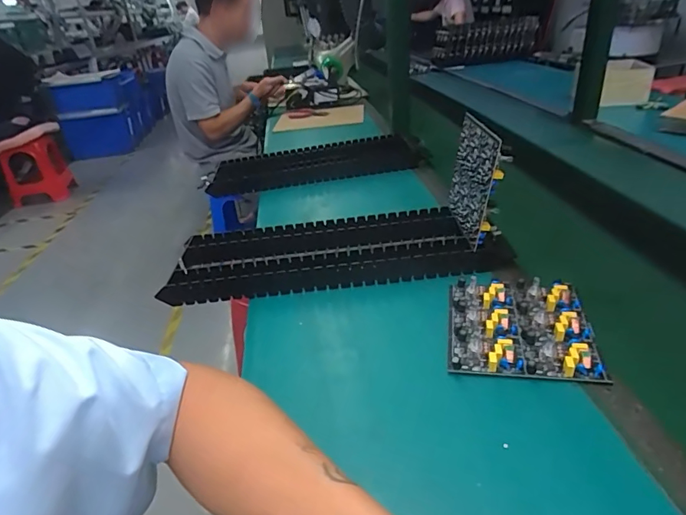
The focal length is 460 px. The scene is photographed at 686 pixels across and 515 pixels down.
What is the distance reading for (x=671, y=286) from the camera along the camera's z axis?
20.16 inches

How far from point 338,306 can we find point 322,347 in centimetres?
6.8

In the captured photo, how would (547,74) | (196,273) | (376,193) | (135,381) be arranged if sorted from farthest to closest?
(547,74) > (376,193) > (196,273) > (135,381)

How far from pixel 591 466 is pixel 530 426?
1.89 inches

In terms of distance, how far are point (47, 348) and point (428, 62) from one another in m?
1.970

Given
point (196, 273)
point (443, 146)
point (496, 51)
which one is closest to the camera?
point (196, 273)

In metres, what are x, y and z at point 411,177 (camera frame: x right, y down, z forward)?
(0.129, -0.151, 0.874)

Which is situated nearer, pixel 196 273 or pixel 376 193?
pixel 196 273

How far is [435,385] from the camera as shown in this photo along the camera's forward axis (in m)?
0.420

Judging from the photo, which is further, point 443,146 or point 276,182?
point 443,146

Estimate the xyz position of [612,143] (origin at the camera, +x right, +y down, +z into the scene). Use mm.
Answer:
(536, -226, 925)

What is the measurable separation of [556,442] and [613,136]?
81.0 cm

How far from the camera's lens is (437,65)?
1880 mm

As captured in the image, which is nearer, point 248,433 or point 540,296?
point 248,433

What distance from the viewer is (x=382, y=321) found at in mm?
497

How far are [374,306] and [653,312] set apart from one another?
0.299 metres

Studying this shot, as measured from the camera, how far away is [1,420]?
9.81 inches

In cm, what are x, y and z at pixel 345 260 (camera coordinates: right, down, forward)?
(0.3, 0.3, 57.7)

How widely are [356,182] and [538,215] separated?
13.13 inches

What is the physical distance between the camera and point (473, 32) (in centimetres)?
181.3

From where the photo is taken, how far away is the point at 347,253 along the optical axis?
59.4 cm

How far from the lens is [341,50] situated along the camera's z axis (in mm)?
1670

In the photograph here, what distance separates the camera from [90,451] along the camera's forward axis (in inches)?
11.06
